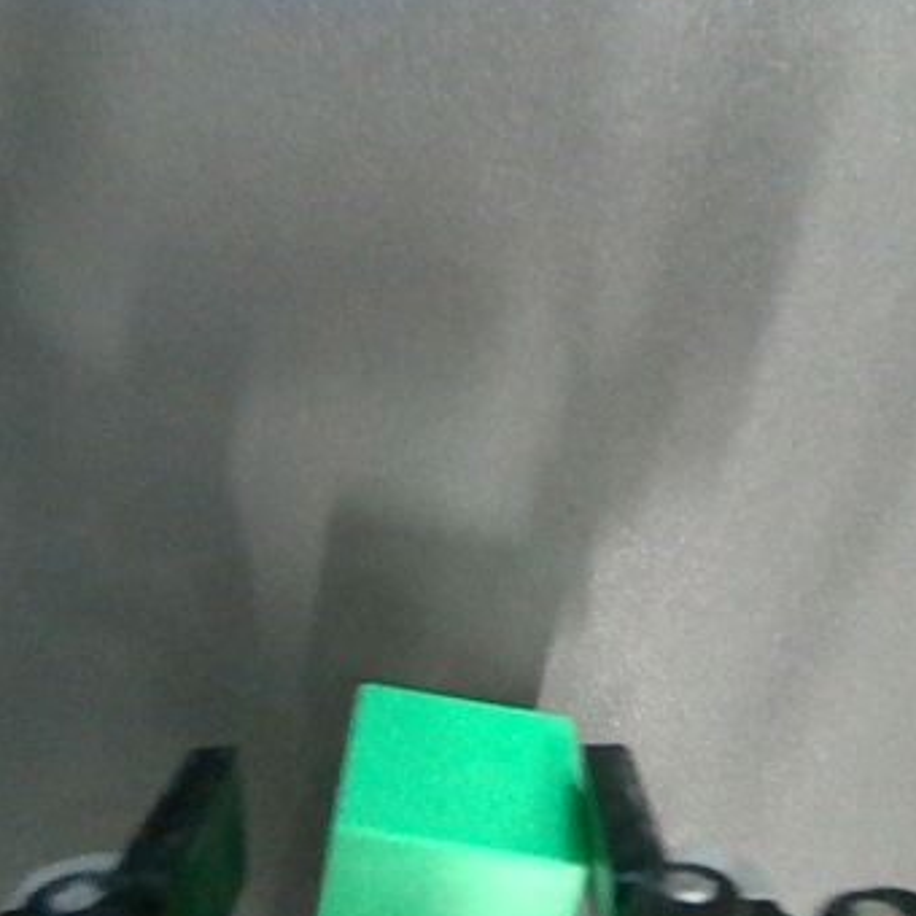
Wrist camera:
In the left-right direction, the green cube located at 445,863 is displaced from the claw by 0.006 meters right.
The depth at the green cube located at 445,863 is 0.146 meters.
